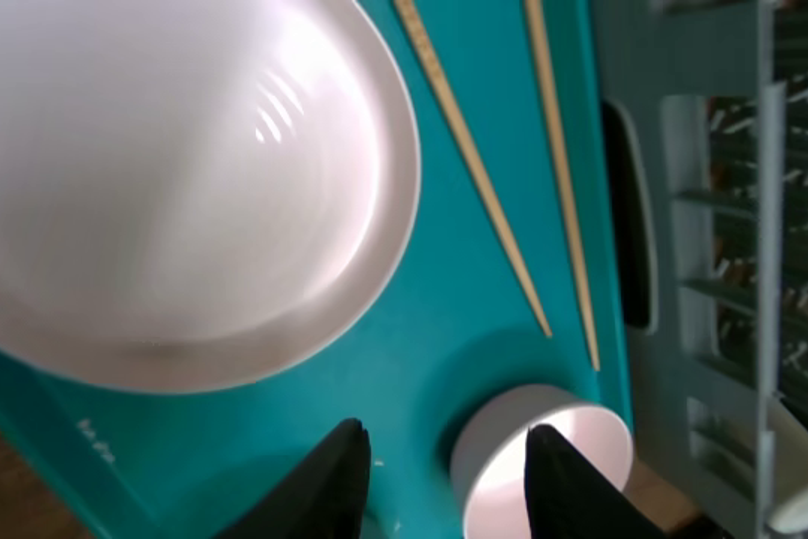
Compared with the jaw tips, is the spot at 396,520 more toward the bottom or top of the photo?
bottom
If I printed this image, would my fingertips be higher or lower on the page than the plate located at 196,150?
lower
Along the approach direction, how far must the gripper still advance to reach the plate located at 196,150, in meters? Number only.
0.130
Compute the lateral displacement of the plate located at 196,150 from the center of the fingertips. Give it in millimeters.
103 to the left
